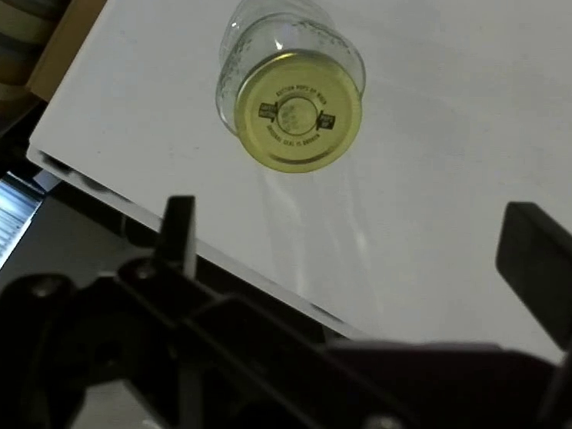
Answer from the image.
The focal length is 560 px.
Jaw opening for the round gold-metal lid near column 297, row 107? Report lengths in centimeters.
roughly 6.5 cm
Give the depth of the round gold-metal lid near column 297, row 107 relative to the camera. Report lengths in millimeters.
roughly 284 mm
